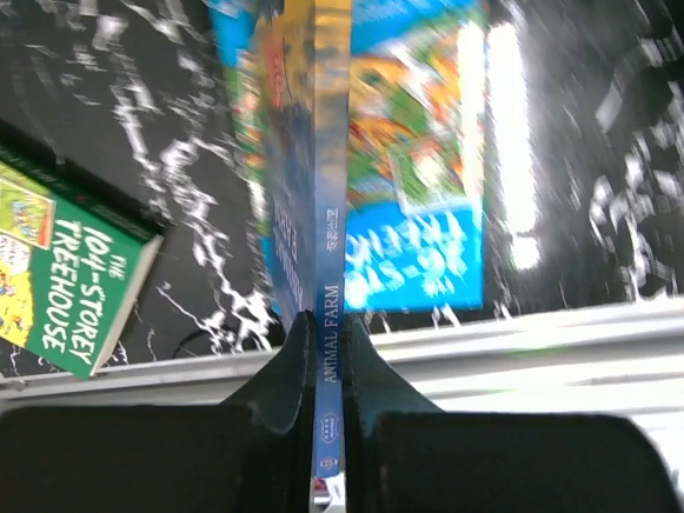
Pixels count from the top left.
- pixel (10, 193) camera depth: 0.290 meters
- pixel (562, 162) depth (from camera): 0.256 meters
- pixel (185, 264) camera depth: 0.320 meters
